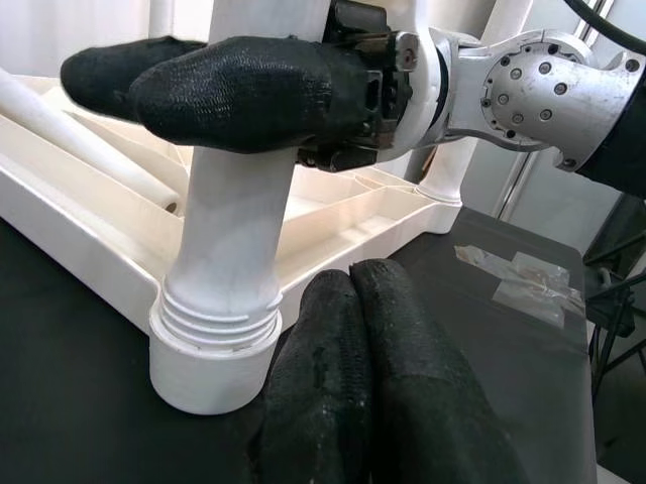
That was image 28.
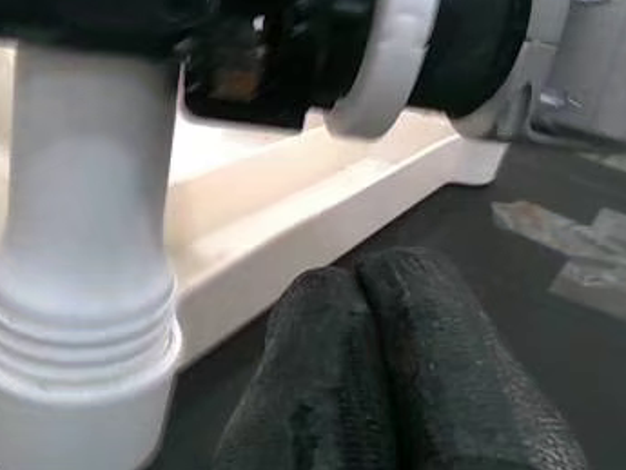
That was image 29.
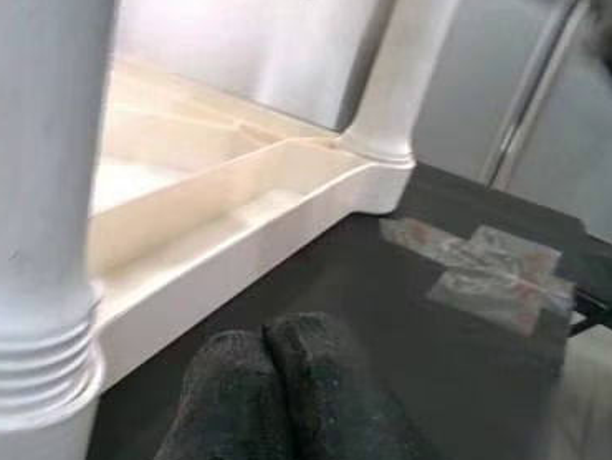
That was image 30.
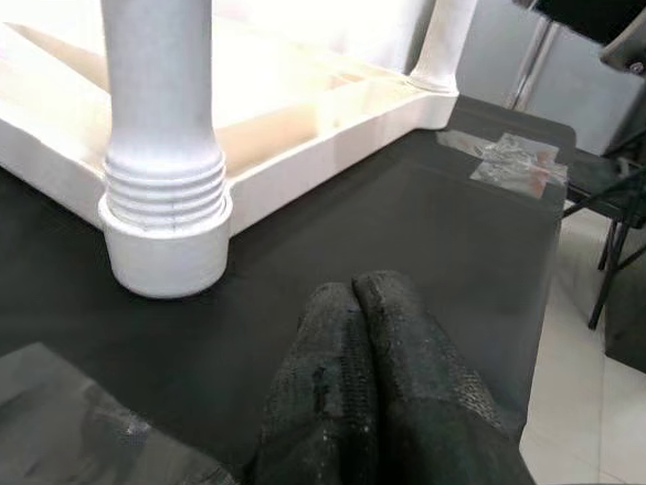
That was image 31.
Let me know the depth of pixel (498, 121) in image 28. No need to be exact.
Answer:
0.20 meters
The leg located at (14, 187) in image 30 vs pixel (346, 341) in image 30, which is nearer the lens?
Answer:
pixel (346, 341) in image 30
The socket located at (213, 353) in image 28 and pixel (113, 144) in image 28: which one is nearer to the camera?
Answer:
the socket located at (213, 353) in image 28
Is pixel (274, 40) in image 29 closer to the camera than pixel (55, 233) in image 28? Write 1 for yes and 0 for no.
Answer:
1
